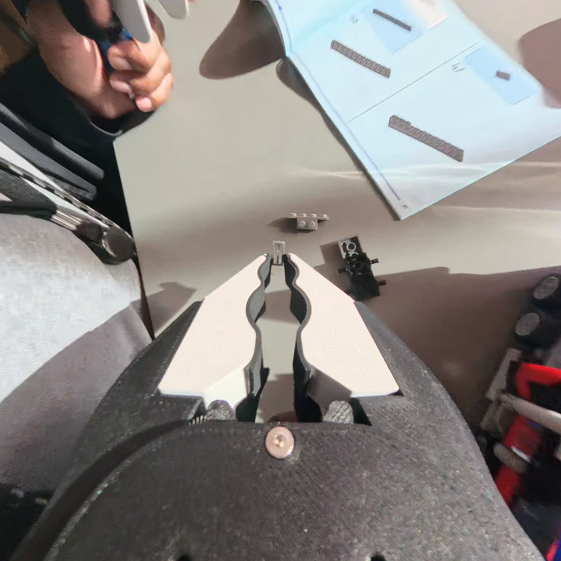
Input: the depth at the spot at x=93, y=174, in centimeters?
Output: 25.1 centimeters.
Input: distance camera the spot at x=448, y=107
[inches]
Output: 7.1 inches.
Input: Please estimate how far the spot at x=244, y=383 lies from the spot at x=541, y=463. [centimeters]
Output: 12.9 centimeters.
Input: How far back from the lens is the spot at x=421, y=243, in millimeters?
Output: 168 millimeters.
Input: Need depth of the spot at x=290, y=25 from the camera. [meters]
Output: 0.206 meters.
